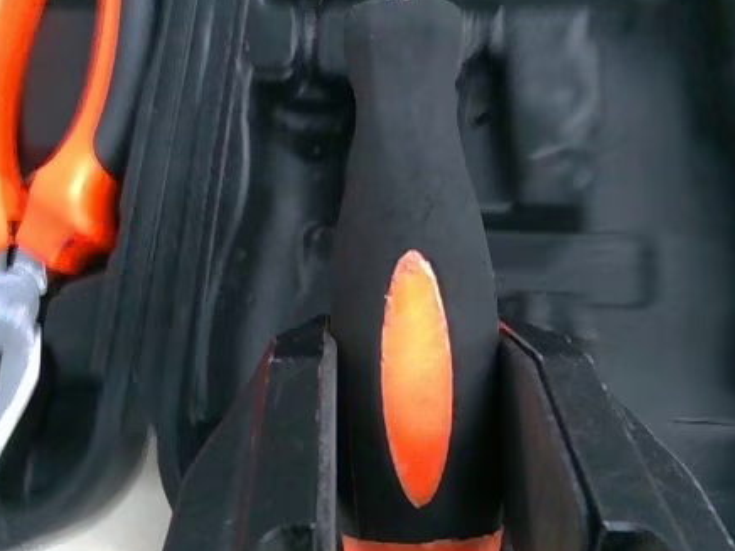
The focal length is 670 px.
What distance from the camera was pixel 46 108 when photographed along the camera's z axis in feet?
0.544

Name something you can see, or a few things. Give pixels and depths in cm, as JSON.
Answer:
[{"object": "long screwdriver", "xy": [410, 283], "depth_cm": 8.0}]

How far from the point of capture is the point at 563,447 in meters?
0.062

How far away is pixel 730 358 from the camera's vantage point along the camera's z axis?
0.139 metres

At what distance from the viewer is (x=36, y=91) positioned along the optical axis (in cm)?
16.8

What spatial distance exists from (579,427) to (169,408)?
95 mm

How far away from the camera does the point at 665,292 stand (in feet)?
0.477

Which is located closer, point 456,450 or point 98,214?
point 456,450

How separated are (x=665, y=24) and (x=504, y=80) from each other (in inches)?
1.67

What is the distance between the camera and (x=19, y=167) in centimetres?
15.9

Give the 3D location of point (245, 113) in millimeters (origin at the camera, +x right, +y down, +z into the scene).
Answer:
(-29, -38, 160)

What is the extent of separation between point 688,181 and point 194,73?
118 millimetres

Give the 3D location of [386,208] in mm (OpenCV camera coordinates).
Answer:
(2, -8, 85)

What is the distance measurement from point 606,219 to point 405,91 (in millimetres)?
78

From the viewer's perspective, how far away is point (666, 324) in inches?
5.65

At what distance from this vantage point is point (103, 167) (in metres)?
0.155

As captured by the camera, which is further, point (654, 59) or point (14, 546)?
point (654, 59)

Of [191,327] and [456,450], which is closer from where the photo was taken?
[456,450]
